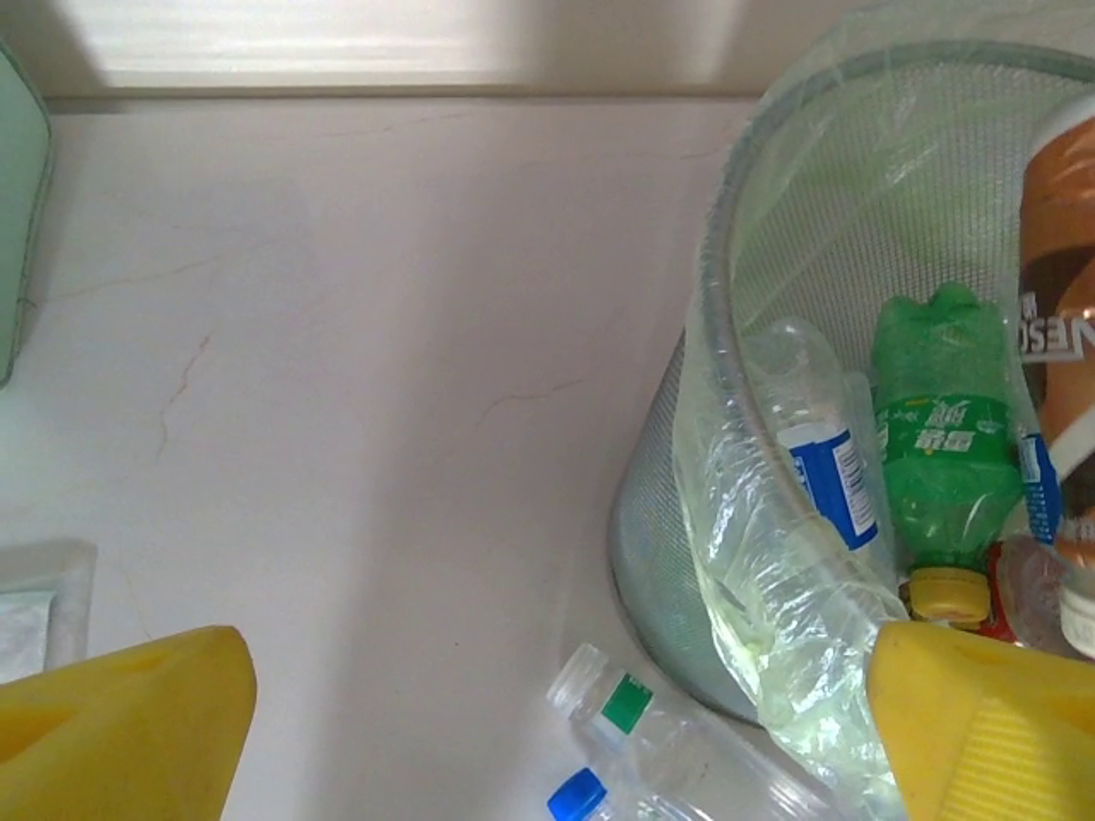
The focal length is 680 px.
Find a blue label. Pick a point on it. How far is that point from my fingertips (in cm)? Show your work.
Where the fingertips would meet: pixel (559, 659), depth: about 9.4 cm
Blue label: pixel (1039, 478), depth: about 27.3 cm
Ahead = object depth - fingertip depth = 27.3 - 9.4 = 17.9 cm
Right of the fingertips: about 20.0 cm
Down from the fingertips: about -0.7 cm
Straight-line distance = sqrt(ahead^2 + right^2 + down^2) = sqrt(17.9^2 + 20.0^2 + (-0.7)^2) = 26.8 cm
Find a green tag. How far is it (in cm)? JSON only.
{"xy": [955, 426], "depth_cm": 29.5}
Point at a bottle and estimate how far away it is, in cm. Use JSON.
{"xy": [941, 351], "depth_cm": 32.0}
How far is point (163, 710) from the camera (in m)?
0.075
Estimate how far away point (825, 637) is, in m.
0.155
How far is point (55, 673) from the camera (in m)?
0.078
